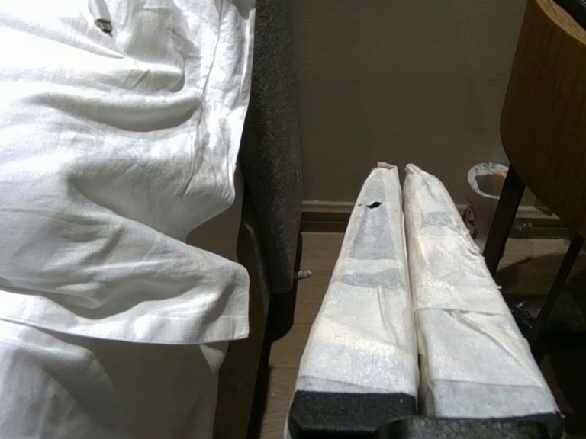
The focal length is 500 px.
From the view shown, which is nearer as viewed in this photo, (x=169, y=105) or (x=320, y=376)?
(x=320, y=376)

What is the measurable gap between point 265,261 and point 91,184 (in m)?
0.503

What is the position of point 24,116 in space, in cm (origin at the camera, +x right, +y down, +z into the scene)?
(-13.5, -5.3, 26.9)

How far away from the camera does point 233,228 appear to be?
57.4cm

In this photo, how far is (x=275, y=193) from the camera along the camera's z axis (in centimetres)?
67.0

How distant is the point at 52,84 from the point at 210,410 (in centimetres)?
29.8

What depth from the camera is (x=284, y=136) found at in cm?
71.2

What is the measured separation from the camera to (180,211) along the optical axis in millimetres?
345

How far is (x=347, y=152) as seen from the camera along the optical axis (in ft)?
3.083

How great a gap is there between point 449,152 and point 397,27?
0.886 ft

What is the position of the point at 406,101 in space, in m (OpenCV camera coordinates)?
(0.198, -0.204, 0.834)

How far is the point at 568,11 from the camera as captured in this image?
39.0 centimetres

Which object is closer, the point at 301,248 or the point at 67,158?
the point at 67,158

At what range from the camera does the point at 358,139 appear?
2.996 ft

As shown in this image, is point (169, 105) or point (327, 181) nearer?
point (169, 105)

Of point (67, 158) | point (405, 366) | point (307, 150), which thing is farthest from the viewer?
point (307, 150)

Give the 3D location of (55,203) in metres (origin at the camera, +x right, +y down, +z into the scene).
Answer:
(-0.117, -0.008, 0.262)

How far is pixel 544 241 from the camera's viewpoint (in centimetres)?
98.8

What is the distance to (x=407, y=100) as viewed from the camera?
83.1 centimetres

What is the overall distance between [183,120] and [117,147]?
84 mm

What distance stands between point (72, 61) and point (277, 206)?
0.404 meters

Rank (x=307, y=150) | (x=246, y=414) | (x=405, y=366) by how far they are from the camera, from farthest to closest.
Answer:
(x=307, y=150), (x=246, y=414), (x=405, y=366)

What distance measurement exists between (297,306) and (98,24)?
2.271ft
